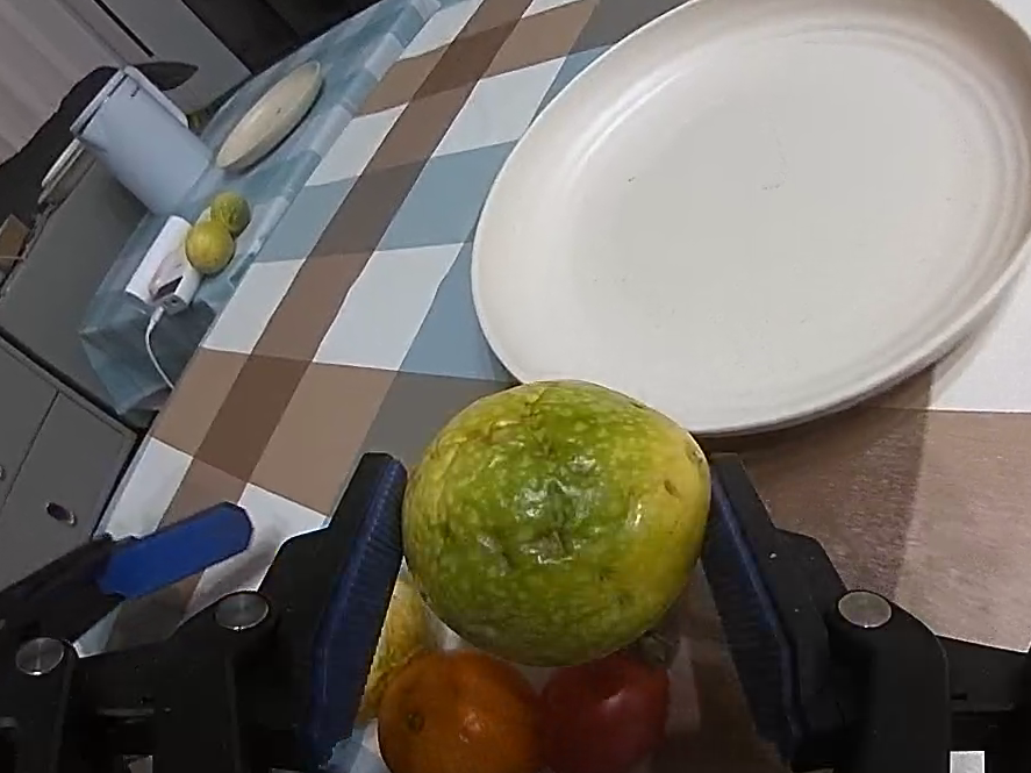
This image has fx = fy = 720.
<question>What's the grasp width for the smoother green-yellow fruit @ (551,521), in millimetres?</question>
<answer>43 mm.</answer>
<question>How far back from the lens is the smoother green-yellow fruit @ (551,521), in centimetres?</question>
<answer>9 cm.</answer>
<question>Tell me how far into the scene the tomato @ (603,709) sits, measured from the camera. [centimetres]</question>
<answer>13 cm.</answer>
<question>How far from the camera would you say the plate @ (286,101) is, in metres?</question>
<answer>0.90 m.</answer>
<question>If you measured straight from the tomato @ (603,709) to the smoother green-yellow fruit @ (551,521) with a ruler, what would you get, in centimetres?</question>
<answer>7 cm.</answer>
